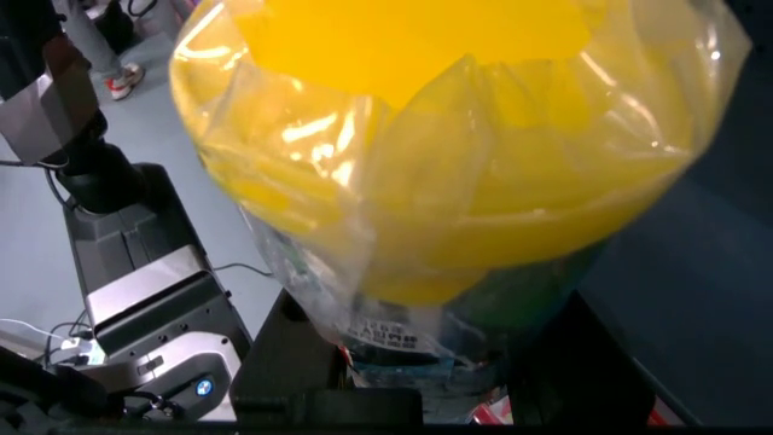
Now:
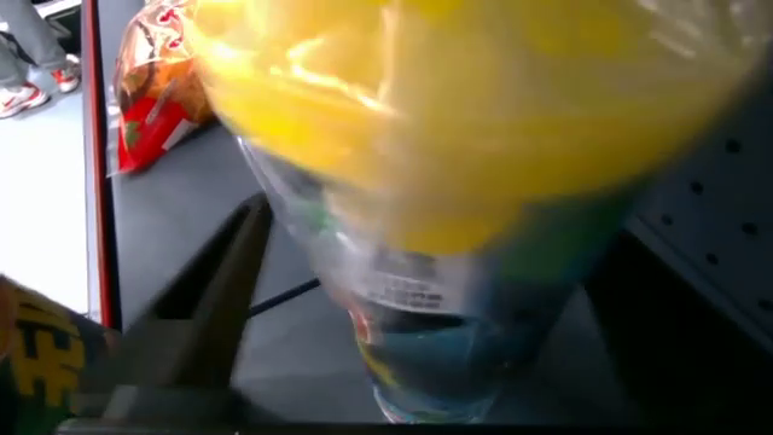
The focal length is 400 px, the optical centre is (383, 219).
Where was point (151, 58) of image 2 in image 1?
out of view
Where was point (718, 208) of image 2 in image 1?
out of view
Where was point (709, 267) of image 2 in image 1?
out of view
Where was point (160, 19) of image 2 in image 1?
out of view
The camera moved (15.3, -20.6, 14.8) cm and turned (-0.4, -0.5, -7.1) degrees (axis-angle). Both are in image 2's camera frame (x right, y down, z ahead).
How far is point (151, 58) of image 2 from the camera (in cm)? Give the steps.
In image 1: out of view, so can't triangulate
Depth: about 30.0 cm
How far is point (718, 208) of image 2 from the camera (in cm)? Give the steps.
In image 1: out of view, so can't triangulate
Depth: about 17.0 cm
